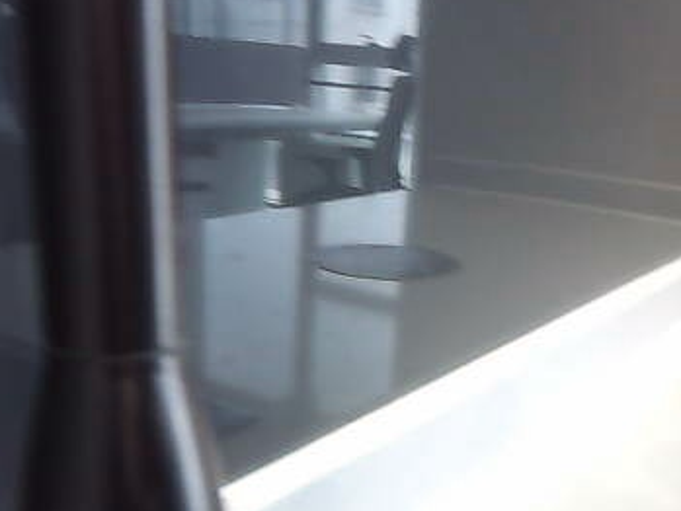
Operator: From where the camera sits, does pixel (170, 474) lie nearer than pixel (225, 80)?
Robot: yes
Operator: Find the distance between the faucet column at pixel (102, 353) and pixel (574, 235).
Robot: I get 485 mm.
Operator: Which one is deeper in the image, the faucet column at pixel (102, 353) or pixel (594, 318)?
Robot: I think pixel (594, 318).
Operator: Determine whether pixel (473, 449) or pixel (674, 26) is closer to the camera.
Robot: Pixel (473, 449) is closer to the camera.
